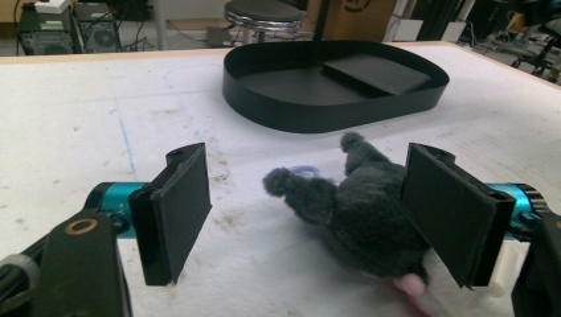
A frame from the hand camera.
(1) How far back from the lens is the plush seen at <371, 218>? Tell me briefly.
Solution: The plush seen at <371, 218> sits 13.9 cm from the camera.
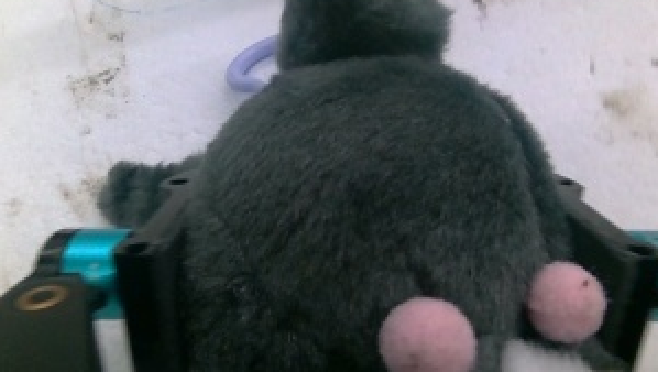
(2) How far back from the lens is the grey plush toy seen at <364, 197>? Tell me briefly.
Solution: The grey plush toy seen at <364, 197> sits 6.4 cm from the camera.
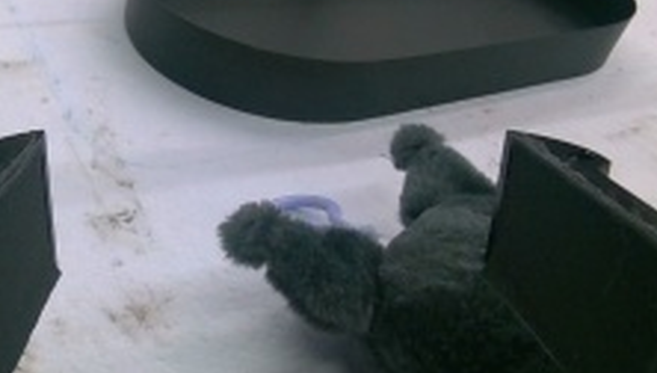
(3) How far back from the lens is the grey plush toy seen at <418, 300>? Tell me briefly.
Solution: The grey plush toy seen at <418, 300> sits 15.2 cm from the camera.
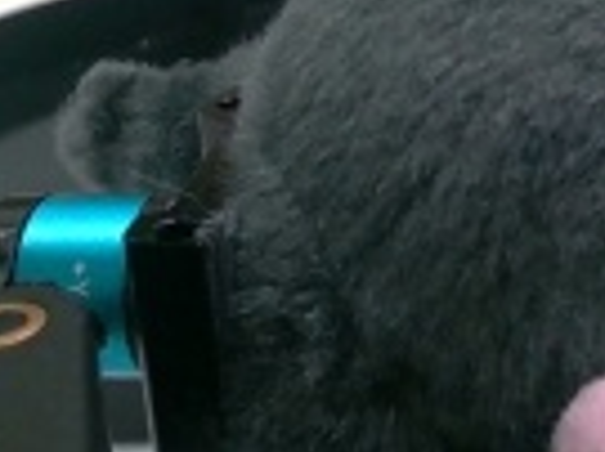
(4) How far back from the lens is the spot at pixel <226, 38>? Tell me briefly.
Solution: The spot at pixel <226, 38> sits 36.8 cm from the camera.
